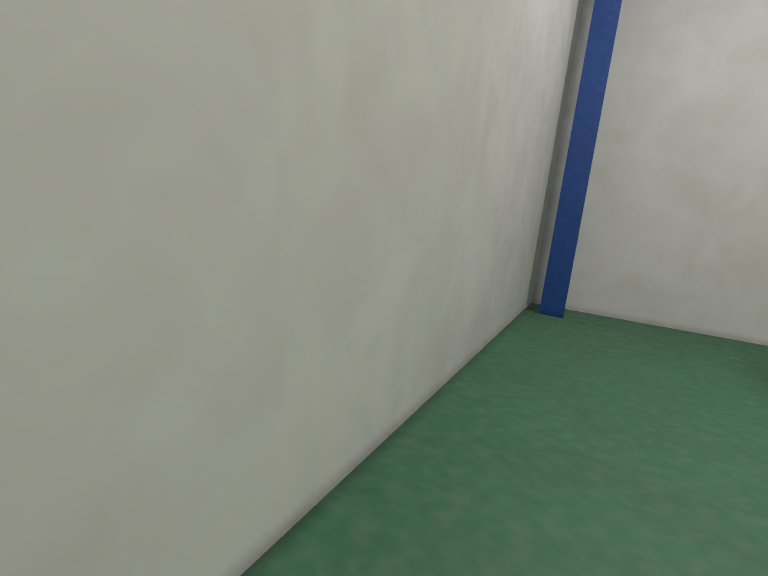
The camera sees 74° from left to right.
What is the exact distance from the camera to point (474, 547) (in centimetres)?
87.9

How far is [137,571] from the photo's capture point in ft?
1.800

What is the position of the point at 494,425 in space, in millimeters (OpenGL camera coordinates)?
(310, -386, -1431)

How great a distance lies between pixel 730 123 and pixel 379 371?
138.14 inches

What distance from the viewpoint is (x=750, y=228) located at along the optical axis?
3420 mm

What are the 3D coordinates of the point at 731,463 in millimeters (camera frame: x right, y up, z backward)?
(944, -477, -1384)

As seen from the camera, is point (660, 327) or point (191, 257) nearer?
point (191, 257)

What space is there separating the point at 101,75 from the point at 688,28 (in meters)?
4.132

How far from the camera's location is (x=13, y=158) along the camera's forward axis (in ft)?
1.191

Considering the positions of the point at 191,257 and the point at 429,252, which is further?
the point at 429,252

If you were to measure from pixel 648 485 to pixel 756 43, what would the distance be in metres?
3.471

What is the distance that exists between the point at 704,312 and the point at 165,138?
3.949 metres

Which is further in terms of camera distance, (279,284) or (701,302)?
(701,302)

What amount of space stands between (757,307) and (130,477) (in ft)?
13.247

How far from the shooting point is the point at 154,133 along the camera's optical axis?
470mm

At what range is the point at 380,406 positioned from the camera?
1176mm

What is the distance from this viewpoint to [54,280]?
1.334 ft

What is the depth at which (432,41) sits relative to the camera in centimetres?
107.3

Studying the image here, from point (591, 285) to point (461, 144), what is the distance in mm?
2795

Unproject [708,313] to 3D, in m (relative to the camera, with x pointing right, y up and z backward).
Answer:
(2.265, -0.178, -3.555)

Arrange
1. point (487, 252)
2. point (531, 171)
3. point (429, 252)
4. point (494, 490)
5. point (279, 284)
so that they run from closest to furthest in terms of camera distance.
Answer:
point (279, 284) → point (494, 490) → point (429, 252) → point (487, 252) → point (531, 171)

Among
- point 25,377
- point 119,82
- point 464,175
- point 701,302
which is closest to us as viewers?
point 25,377

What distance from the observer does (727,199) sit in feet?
11.338
